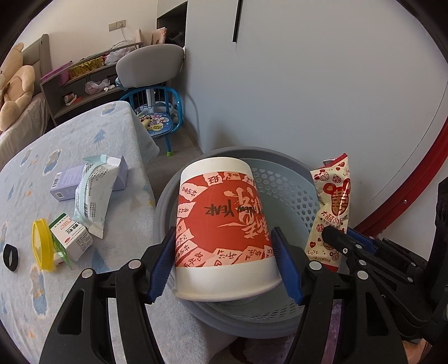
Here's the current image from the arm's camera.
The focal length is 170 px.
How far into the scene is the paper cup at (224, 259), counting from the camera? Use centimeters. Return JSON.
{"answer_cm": 8.0}
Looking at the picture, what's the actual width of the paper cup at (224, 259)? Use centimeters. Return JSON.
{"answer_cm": 5.5}
